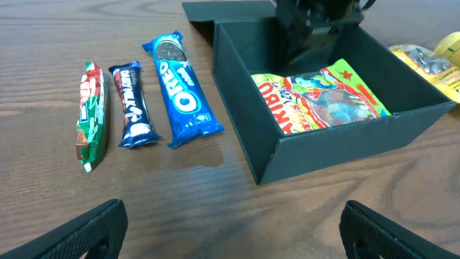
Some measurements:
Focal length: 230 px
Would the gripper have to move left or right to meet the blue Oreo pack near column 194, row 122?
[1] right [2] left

2

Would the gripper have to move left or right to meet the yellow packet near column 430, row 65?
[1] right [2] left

1

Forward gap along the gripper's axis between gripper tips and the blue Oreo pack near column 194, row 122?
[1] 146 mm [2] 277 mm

1

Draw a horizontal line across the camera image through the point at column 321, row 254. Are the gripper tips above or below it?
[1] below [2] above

2

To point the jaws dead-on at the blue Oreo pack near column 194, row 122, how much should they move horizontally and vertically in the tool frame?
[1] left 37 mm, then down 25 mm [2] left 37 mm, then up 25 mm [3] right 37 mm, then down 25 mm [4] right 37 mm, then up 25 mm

1

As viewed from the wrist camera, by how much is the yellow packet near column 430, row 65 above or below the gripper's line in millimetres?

Up 3 mm

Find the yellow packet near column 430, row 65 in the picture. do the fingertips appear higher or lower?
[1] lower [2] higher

1

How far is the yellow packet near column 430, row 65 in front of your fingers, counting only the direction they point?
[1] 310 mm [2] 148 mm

1

